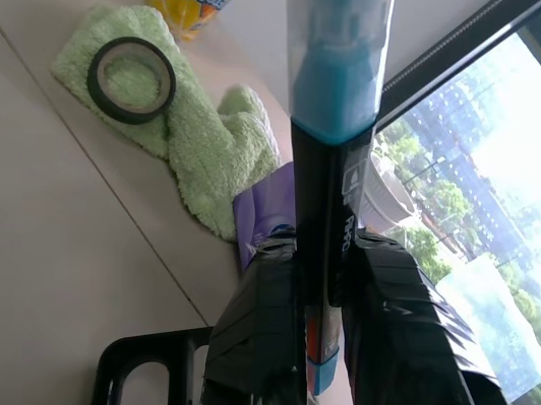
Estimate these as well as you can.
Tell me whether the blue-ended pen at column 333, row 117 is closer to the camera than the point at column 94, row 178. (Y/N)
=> Y
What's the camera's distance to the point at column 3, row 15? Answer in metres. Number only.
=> 0.248
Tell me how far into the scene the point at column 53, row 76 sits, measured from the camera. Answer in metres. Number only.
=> 0.252
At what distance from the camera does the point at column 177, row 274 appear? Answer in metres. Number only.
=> 0.232
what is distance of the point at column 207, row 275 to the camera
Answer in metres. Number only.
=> 0.253
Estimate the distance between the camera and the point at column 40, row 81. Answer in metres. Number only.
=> 0.239
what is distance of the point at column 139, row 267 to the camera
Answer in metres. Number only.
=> 0.215
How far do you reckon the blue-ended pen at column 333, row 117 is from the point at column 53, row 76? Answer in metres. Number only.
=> 0.250
